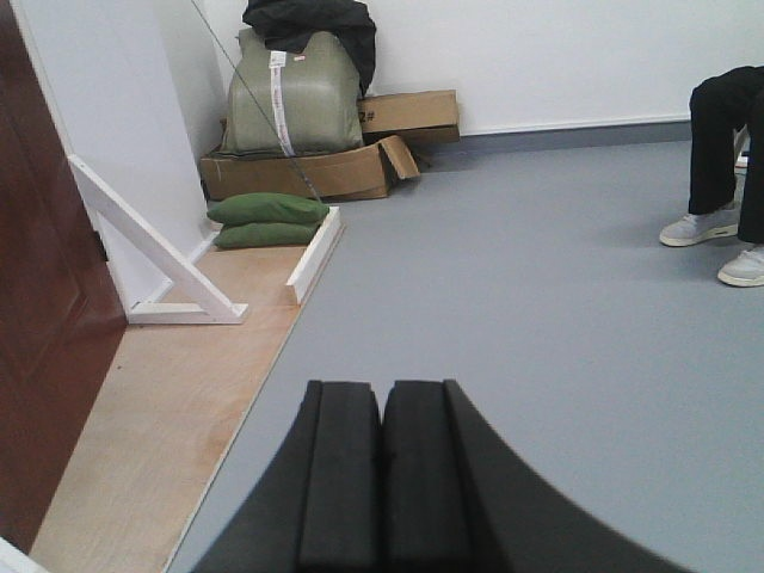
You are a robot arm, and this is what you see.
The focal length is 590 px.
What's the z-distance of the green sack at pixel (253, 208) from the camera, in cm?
233.1 centimetres
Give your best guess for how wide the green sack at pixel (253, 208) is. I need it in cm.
11.5 centimetres
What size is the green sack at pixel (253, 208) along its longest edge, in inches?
18.5 inches
